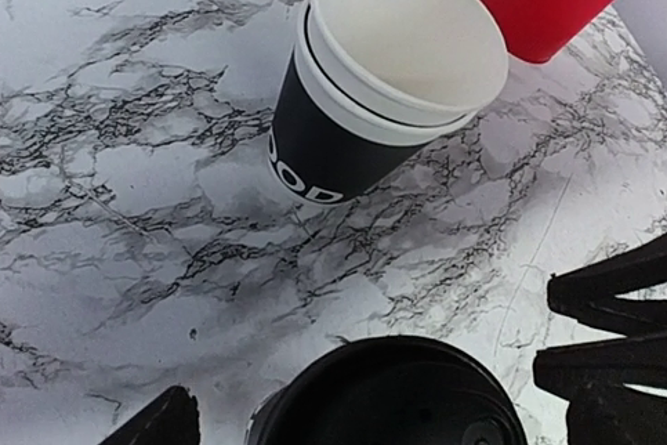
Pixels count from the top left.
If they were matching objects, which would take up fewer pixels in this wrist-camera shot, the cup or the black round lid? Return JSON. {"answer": "the cup"}
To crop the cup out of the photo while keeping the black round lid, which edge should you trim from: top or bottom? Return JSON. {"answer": "top"}
